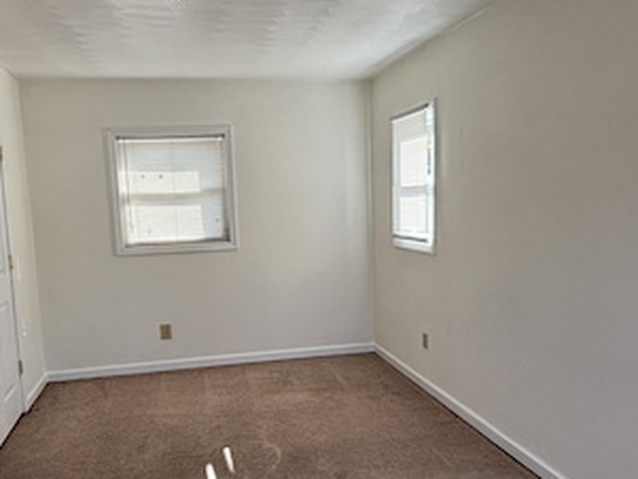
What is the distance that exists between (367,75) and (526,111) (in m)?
1.99

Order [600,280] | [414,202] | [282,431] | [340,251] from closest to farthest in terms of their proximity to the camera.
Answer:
[600,280], [282,431], [414,202], [340,251]

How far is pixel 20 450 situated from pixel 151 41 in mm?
2506

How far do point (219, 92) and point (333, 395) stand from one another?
8.14ft

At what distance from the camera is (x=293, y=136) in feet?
14.8

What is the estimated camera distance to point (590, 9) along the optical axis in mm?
2303

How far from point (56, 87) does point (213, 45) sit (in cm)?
150

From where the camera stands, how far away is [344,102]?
15.1ft

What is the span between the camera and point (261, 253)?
14.7 ft

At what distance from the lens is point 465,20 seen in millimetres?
3176

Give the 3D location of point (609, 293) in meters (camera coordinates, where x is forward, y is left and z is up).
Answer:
(2.27, -1.14, -0.23)

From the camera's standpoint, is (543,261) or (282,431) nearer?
(543,261)

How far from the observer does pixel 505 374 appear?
2.99 meters

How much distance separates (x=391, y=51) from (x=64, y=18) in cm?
208

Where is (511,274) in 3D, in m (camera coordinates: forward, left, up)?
(2.90, -0.97, -0.19)

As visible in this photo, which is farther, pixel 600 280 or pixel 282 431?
pixel 282 431

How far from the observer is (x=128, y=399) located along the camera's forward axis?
3.75m

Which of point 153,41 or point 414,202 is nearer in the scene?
point 153,41

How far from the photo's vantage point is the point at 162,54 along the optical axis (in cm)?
340

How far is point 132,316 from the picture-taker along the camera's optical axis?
4262 mm

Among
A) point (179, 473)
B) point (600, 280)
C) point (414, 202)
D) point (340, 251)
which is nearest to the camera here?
point (600, 280)

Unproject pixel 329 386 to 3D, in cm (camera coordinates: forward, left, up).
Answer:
(398, -6, -110)

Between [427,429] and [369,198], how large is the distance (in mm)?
2103
